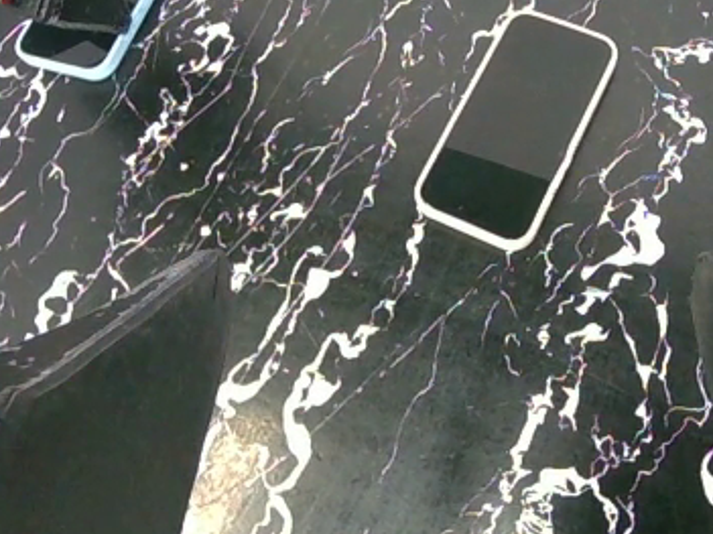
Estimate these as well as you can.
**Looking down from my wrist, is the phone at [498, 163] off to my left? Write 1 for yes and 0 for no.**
0

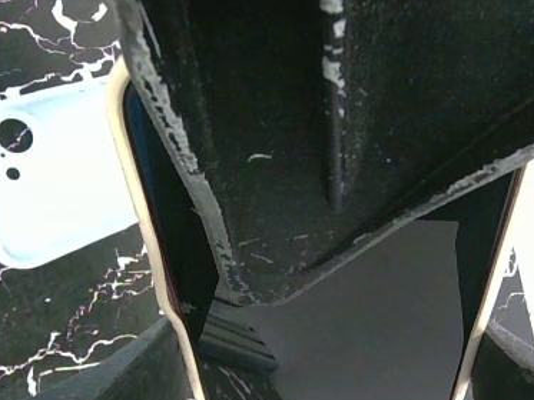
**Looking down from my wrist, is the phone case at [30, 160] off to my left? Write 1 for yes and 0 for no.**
1

